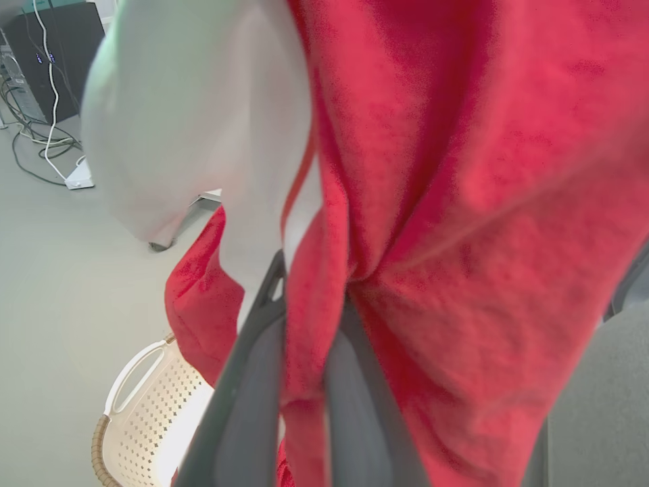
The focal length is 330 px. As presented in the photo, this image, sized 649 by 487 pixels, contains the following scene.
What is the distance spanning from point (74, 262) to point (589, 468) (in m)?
1.039

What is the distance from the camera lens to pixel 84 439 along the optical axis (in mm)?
505

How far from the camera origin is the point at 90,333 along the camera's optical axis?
65.3cm

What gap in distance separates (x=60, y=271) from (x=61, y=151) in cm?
76.6

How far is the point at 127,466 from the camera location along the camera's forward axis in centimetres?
40.3

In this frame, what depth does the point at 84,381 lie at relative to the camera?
0.578m

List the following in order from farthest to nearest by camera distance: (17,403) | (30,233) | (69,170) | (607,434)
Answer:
(69,170) → (30,233) → (17,403) → (607,434)

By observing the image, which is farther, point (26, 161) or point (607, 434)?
point (26, 161)

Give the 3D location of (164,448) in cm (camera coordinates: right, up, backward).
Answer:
(-24.2, -31.2, -48.2)

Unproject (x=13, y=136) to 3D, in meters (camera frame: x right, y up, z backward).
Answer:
(-1.421, 0.492, -1.382)

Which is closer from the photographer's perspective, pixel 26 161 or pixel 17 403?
pixel 17 403

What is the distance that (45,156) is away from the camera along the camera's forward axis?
1224mm

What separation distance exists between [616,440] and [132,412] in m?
0.546

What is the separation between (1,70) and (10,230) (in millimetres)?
957

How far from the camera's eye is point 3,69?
1.286m

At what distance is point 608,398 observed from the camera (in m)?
0.334

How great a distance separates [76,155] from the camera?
4.027ft

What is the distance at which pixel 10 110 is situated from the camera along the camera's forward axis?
4.923 feet

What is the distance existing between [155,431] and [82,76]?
1776mm

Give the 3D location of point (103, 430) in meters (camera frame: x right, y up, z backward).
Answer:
(-0.271, -0.230, -0.382)

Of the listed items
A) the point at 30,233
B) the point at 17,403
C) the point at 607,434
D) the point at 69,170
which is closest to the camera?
the point at 607,434

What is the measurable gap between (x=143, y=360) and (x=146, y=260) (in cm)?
44.1
